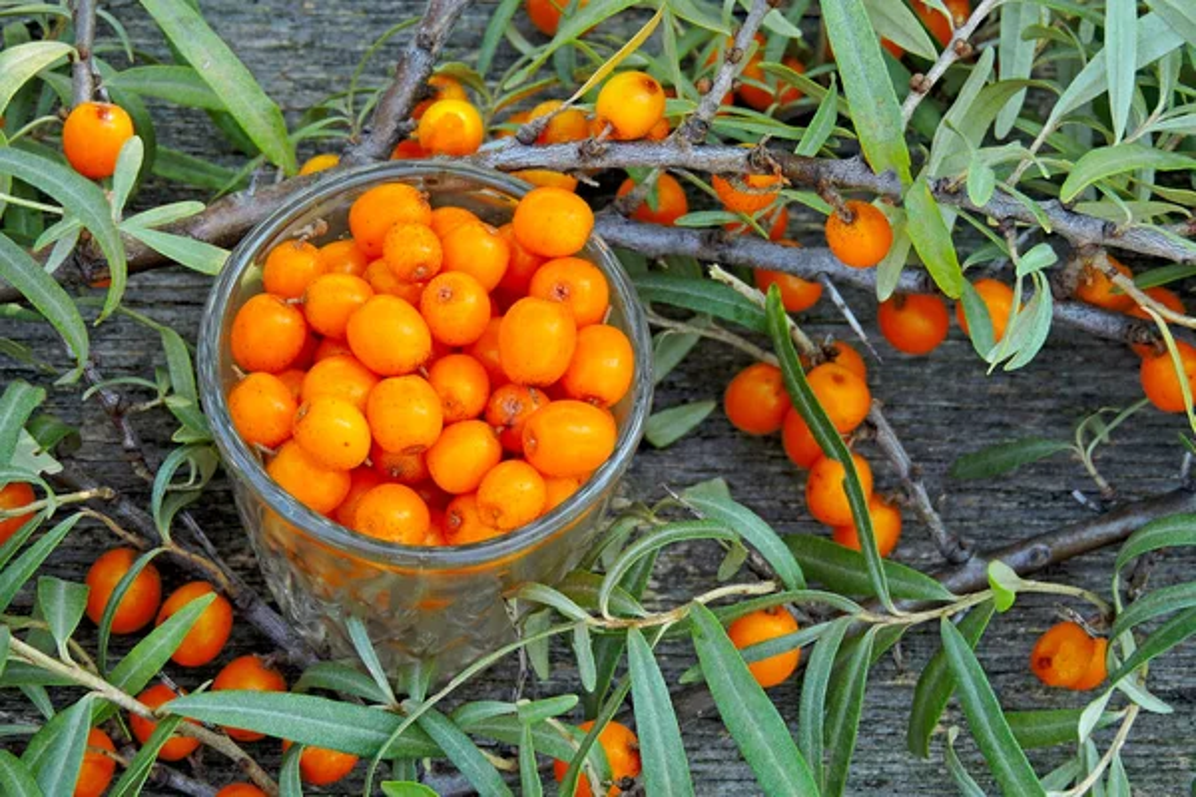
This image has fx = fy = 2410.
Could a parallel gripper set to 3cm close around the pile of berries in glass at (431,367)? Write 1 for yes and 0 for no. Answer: 0
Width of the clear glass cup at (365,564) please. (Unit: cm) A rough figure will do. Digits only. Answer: 6
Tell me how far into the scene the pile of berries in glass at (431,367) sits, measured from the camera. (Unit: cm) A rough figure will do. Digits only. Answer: 34
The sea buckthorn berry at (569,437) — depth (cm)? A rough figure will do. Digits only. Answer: 33
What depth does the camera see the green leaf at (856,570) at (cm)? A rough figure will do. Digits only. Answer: 36
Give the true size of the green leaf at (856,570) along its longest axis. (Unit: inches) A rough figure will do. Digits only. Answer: 1
